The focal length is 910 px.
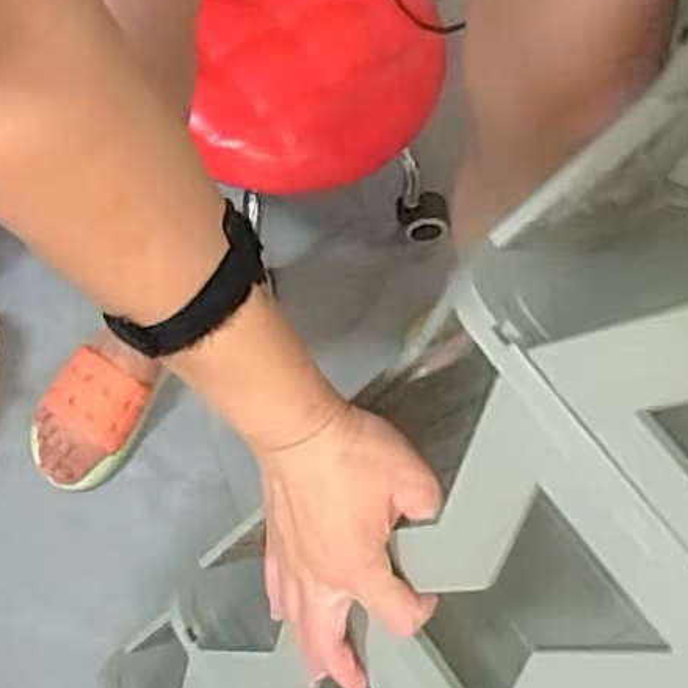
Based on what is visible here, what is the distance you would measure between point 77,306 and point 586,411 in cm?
74.2

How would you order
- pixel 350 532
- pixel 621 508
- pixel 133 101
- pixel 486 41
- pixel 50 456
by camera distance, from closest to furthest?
pixel 133 101
pixel 621 508
pixel 350 532
pixel 486 41
pixel 50 456

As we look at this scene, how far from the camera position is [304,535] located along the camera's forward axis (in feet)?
1.436

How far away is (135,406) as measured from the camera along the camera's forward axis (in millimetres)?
912

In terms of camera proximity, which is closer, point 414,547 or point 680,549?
point 680,549

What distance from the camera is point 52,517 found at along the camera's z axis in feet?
2.970

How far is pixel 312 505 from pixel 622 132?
0.697ft

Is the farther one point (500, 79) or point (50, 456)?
point (50, 456)

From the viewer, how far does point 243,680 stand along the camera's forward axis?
567 mm

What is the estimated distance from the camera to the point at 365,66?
918 millimetres

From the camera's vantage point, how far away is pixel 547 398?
0.375m

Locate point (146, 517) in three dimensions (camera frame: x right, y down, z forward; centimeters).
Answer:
(-20.0, 17.7, 90.2)

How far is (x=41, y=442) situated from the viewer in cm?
89.7

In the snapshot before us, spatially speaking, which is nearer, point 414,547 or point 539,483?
point 539,483

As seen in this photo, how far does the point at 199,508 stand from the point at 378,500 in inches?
20.30

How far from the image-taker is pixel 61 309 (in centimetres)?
98.7

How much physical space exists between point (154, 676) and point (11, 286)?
18.54 inches

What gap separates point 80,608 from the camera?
0.873m

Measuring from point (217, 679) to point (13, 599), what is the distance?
0.374 meters

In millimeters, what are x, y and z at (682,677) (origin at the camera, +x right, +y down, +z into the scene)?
(130, 130, 365)

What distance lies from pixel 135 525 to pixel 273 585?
45.3 centimetres

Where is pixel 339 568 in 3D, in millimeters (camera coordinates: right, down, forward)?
(-2, 107, 432)

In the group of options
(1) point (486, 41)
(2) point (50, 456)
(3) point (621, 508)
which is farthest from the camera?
(2) point (50, 456)
